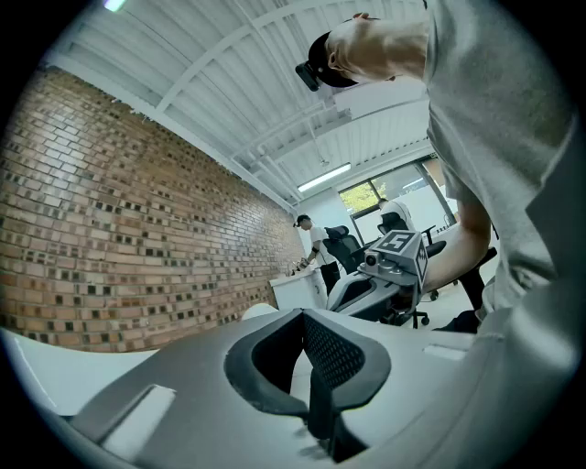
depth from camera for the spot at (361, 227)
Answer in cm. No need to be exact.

The depth is 337 centimetres.

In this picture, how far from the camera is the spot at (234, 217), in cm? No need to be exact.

The camera is 159 centimetres from the spot at (234, 217).

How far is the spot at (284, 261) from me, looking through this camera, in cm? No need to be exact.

Maybe 233 centimetres.

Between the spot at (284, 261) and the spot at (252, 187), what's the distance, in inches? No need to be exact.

Approximately 55 inches.

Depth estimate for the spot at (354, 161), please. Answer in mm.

The depth is 3103 millimetres.

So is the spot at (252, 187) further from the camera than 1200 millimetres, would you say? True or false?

true

